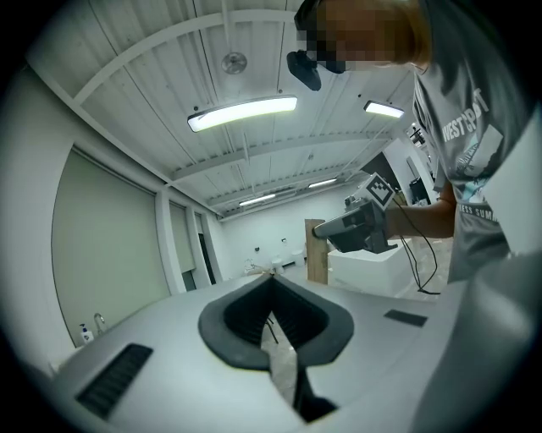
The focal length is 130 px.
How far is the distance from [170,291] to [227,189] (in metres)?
2.559

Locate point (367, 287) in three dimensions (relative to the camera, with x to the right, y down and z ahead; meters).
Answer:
(1.385, 1.010, 1.430)

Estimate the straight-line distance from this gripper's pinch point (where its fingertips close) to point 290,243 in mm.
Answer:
4625

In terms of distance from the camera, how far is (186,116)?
1085mm

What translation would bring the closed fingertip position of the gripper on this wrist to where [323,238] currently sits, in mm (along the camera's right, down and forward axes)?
(103, -6, 148)

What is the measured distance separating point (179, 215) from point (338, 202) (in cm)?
535.6

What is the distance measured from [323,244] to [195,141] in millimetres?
2037

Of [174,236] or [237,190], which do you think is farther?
[237,190]

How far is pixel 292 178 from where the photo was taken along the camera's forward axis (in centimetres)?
366.3

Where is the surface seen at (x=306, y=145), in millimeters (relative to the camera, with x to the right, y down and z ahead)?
(631, -1282, 2069)

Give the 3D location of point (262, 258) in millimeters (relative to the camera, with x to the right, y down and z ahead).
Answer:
(-279, 1503, 4448)

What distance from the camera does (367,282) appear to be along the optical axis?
4.686 feet

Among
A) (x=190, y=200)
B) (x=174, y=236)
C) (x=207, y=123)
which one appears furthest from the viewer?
(x=190, y=200)

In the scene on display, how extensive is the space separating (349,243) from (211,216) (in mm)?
4025

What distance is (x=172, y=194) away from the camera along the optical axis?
2002 mm

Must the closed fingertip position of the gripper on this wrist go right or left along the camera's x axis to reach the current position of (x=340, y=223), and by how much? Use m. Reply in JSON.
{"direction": "right", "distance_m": 0.131}

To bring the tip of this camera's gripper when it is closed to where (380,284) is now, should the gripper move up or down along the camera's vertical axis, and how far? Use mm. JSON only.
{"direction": "down", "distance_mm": 806}

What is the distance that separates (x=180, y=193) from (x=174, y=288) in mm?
1828

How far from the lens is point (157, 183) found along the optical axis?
1.627 m

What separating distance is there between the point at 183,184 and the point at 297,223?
3.815 metres

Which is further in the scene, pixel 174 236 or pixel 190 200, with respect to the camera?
pixel 190 200

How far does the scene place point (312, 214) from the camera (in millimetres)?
4820

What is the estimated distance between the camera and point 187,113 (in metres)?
1.058

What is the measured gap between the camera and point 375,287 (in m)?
1.292

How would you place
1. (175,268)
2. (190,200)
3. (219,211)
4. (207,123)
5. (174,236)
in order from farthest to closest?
(219,211) > (190,200) > (174,236) > (175,268) > (207,123)

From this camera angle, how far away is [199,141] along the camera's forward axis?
1.521 meters

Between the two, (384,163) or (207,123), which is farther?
(384,163)
